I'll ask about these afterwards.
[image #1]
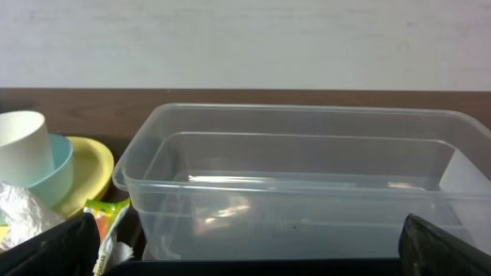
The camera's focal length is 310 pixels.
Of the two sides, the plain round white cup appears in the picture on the left.
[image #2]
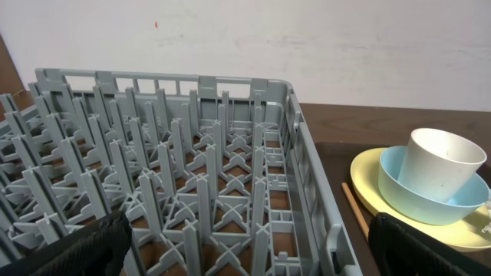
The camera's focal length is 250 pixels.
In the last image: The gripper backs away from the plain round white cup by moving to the left.
